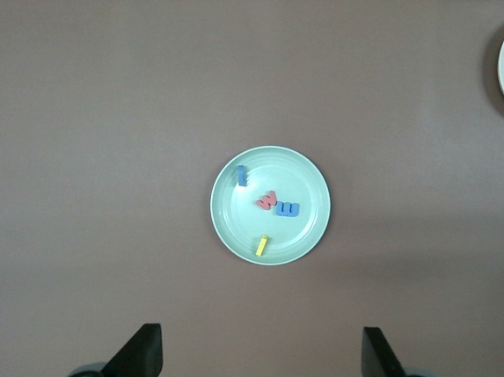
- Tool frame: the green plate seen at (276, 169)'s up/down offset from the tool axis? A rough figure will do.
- 4 inches up
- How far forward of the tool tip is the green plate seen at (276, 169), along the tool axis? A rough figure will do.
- About 17 inches
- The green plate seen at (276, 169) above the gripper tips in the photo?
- Yes
